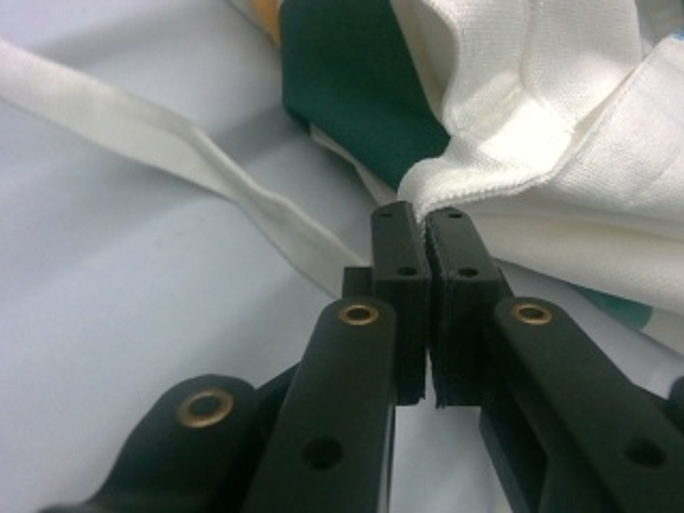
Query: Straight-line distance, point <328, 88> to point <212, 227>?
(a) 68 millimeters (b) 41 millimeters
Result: a
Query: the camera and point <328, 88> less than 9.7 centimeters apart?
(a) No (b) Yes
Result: a
